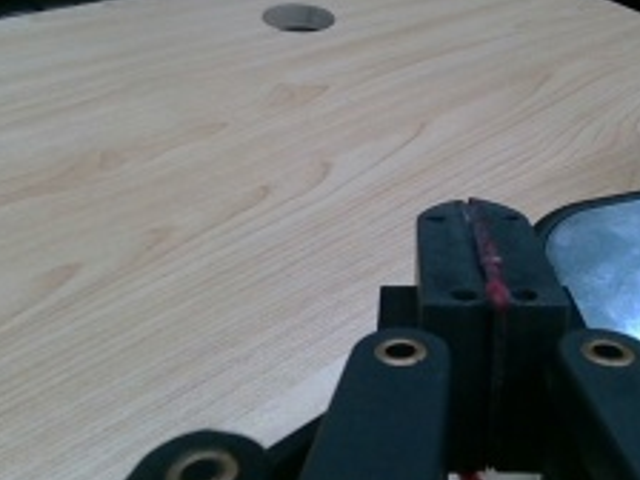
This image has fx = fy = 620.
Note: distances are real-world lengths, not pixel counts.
A straight line from point column 427, row 130 to point column 47, row 452 would be 9 in long.
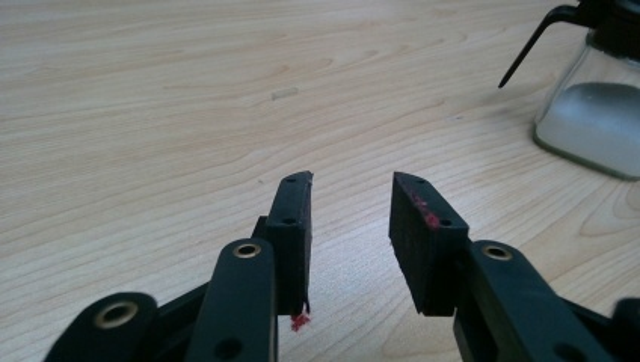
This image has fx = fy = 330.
A straight line from point column 443, row 231 to the jar @ column 596, row 113 would be 8 in long.
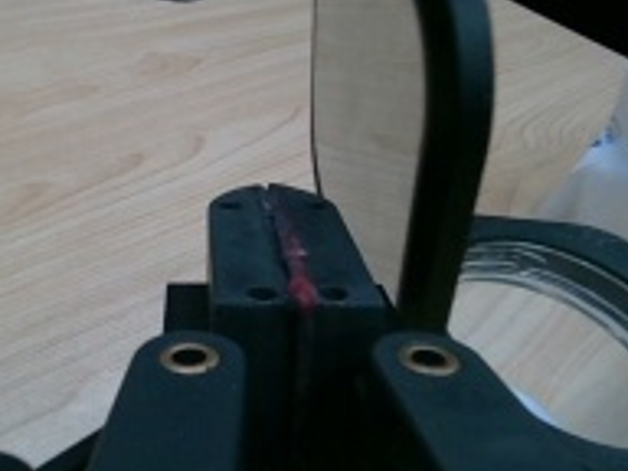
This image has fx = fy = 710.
A straight line from point column 60, row 305 to point column 338, row 443 would be 7 in long.
